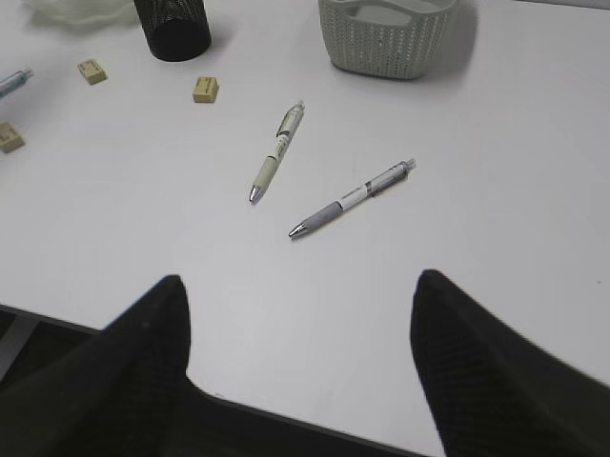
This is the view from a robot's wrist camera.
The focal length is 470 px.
1. Is the pen at (x=396, y=173) found on the right side of the jaws from the camera's view?
Yep.
2. Need the left-right offset of the eraser at (x=206, y=89) wrt the fingertips. Don't use digits.
Left: ten centimetres.
3. how to center the jaws on the basket at (x=386, y=38)? left or right, up or down, how much
Don't use digits.
Right: nine centimetres / up: four centimetres.
4. Along the approach axis only, how far from the fingertips to the eraser at (x=206, y=89)? Don't use digits.
Forty-two centimetres.
